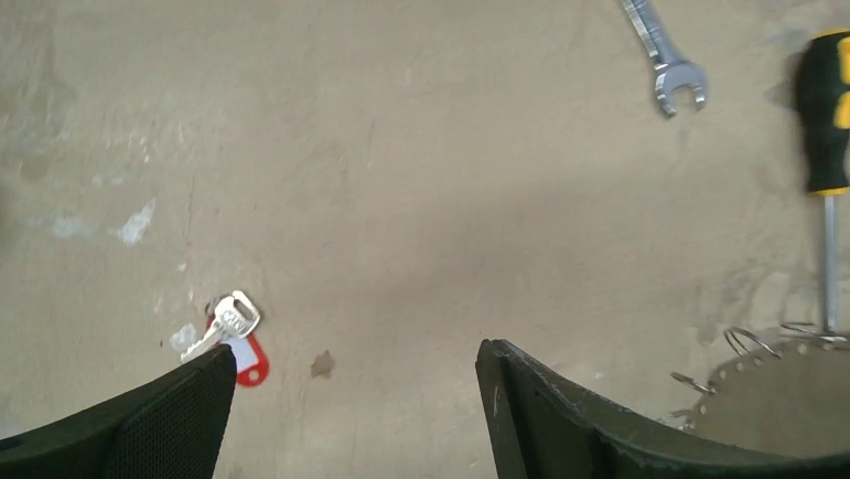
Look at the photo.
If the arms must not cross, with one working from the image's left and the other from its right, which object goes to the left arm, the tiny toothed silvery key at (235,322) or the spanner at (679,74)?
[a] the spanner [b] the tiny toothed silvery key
b
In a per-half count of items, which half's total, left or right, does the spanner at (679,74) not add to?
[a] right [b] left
b
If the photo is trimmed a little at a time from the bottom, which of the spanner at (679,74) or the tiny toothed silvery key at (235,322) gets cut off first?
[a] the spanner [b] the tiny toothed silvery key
b
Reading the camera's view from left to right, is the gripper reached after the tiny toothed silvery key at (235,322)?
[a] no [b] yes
b
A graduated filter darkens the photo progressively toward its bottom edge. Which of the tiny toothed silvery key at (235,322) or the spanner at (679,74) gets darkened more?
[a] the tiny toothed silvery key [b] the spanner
a
